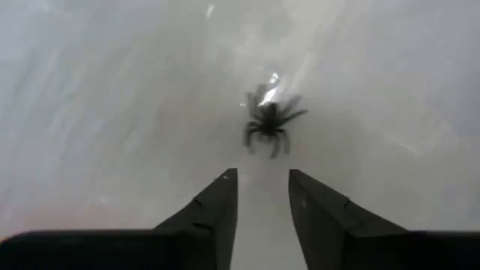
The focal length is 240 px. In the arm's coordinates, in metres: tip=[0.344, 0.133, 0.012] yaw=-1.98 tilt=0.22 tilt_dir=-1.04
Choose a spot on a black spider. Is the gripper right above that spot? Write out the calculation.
Black spider: pixel (267, 124)
Spot straight below the gripper: (257, 168)
Offset right in the image ≈ 0.004 m
Offset up in the image ≈ 0.023 m
Image right, in the arm's axes = (cos(yaw), sin(yaw)) = (cos(-1.98), sin(-1.98)) = (-0.398, -0.917)
Image up, in the arm's axes = (-sin(yaw), cos(yaw)) = (0.917, -0.398)
Move = offset right × image right + offset up × image up = 0.004 × (-0.398, -0.917) + 0.023 × (0.917, -0.398) = (0.019, -0.013) m
Target = tip + move = (0.344, 0.133) + (0.019, -0.013) = (0.363, 0.120) m
Distance to move = √(0.019² + (-0.013)²) = 0.023 m
Lined up (within 0.02 m)? 0.023 ≥ 0.02, so no
